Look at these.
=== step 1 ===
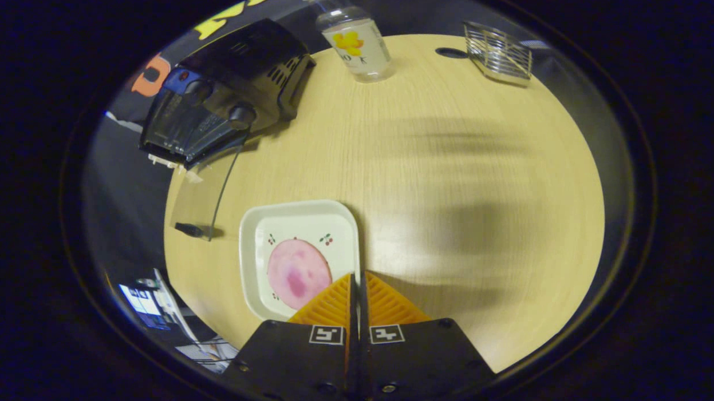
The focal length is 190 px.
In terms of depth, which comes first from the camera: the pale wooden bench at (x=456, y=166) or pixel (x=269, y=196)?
pale wooden bench at (x=456, y=166)
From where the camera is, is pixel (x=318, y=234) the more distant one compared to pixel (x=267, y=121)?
No.
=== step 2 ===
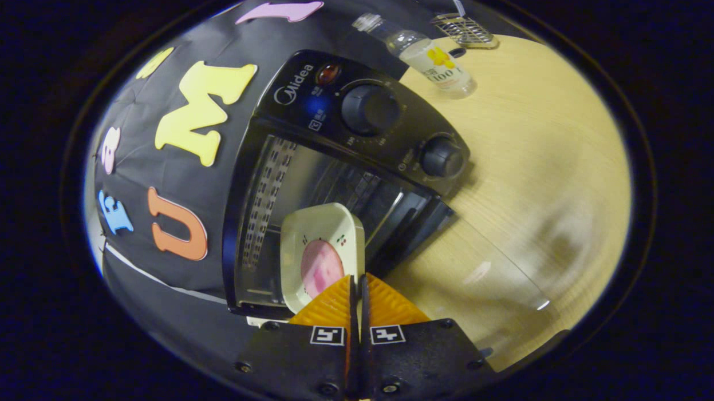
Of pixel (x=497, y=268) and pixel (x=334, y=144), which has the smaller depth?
pixel (x=334, y=144)
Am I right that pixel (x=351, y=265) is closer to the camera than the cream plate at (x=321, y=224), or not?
Yes.
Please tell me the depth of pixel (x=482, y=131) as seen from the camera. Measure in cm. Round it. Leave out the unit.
17
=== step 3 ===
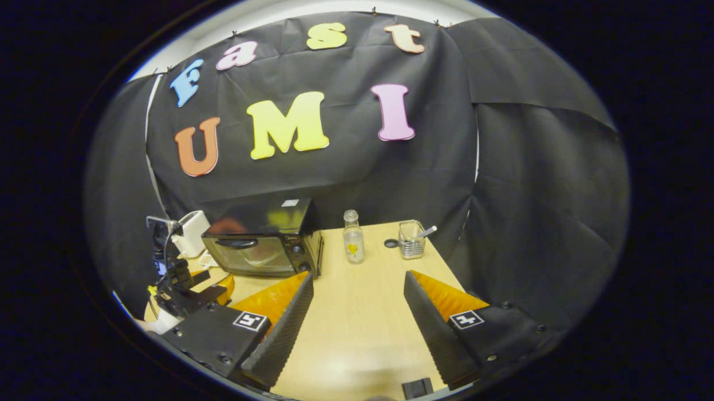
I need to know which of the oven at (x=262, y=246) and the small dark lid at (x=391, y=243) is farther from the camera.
small dark lid
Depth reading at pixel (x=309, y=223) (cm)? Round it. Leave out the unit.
48
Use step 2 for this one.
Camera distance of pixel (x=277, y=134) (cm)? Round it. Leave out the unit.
8
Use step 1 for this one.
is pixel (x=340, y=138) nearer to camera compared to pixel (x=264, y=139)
Yes.
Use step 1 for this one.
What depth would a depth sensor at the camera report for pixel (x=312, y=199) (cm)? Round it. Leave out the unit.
17
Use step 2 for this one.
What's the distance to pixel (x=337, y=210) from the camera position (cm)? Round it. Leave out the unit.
16
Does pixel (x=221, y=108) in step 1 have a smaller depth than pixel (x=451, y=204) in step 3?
Yes.
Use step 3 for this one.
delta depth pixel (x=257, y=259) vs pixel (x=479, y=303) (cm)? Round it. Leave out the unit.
36
